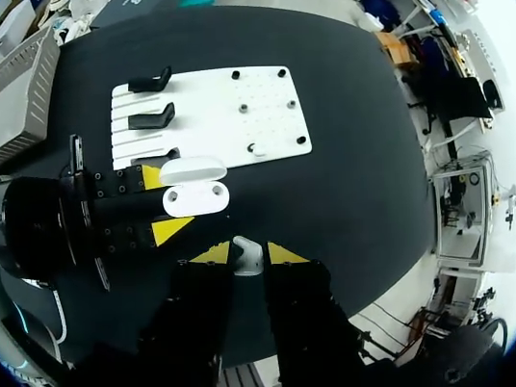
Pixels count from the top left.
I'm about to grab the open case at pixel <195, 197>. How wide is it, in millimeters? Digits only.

39

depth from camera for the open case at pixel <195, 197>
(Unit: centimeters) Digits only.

14.3

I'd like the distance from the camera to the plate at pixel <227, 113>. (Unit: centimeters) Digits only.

28.9

